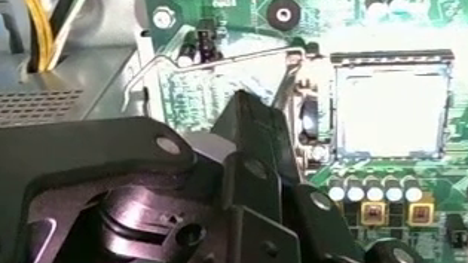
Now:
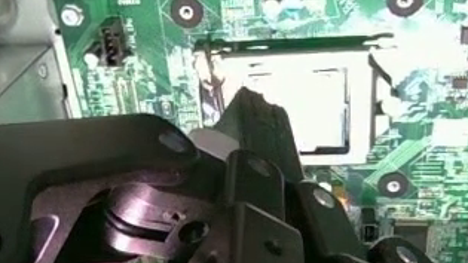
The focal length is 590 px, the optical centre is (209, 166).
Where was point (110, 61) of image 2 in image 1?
[202, 64]
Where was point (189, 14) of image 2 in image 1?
[286, 16]
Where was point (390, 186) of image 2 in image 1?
out of view
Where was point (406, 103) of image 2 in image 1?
out of view
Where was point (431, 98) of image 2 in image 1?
out of view
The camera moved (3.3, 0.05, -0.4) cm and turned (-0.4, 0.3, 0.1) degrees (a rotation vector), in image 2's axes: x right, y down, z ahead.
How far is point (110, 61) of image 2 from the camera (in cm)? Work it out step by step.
Match in image 1: (202, 64)
Lens distortion: small
Corrected for the turn = (202, 64) rotated by (0.4, -0.3, -0.1) degrees = (199, 60)
Disparity in x = 199 - 110 = 89 px
Pixels from centre = 199 - 209 = -10 px
Depth = (focal length * move right - pixels from centre * move ahead) / disparity = (590 * 3.3 - (-10) * (-0.4)) / 89 = (1947 - 4) / 89 = 1943 / 89 = 21.8 cm
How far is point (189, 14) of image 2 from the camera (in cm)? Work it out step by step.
Match in image 1: (286, 16)
Lens distortion: small
Corrected for the turn = (286, 16) rotated by (0.4, -0.3, -0.1) degrees = (283, 12)
Disparity in x = 283 - 189 = 94 px
Pixels from centre = 283 - 209 = 74 px
Depth = (focal length * move right - pixels from centre * move ahead) / disparity = (590 * 3.3 - 74 * (-0.4)) / 94 = (1947 - (-29.6)) / 94 = 1976.6 / 94 = 21.0 cm
